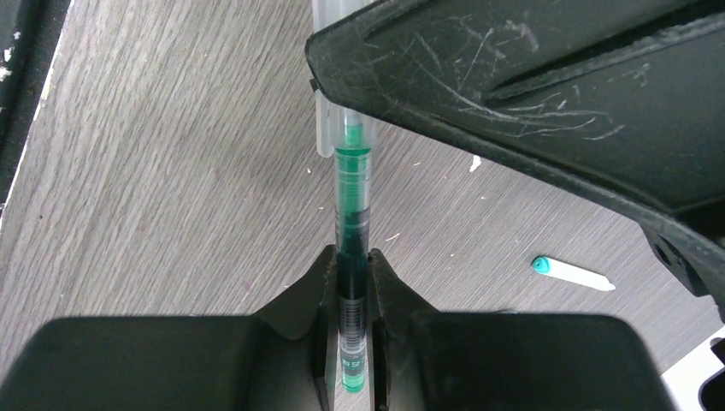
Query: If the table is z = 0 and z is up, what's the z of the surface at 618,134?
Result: roughly 11.6 centimetres
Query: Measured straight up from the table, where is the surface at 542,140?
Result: roughly 11.0 centimetres
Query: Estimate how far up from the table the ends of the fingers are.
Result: roughly 5.4 centimetres
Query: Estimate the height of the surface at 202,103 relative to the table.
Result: roughly 0.0 centimetres
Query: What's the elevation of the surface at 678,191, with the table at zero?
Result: roughly 12.4 centimetres
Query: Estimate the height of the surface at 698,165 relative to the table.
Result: roughly 12.4 centimetres
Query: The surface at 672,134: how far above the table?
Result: roughly 12.0 centimetres
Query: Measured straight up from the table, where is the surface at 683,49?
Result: roughly 11.7 centimetres
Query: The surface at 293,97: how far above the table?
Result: roughly 0.0 centimetres
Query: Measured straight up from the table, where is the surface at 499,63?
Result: roughly 10.4 centimetres
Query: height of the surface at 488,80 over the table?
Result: roughly 10.3 centimetres
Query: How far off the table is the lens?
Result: roughly 16.5 centimetres
